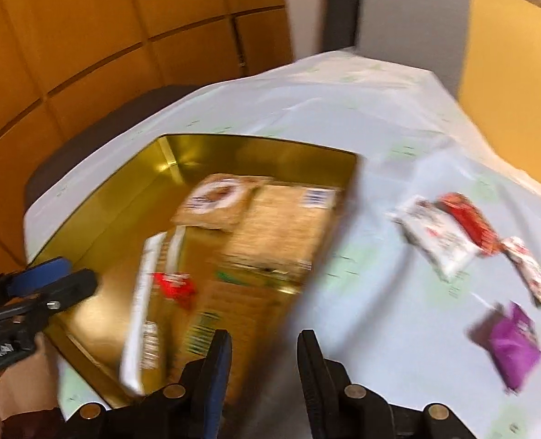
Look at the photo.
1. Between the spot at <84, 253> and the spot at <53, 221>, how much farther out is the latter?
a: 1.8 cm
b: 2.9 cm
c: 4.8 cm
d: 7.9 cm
d: 7.9 cm
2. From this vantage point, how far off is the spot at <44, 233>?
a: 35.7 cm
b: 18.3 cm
a: 35.7 cm
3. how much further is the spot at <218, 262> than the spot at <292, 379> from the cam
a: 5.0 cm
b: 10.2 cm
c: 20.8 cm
a: 5.0 cm
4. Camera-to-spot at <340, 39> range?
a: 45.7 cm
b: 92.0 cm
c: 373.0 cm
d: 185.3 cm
b: 92.0 cm
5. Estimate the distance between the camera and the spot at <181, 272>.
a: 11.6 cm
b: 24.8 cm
b: 24.8 cm
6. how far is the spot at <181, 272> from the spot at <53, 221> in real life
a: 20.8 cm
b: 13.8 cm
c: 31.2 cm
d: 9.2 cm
c: 31.2 cm
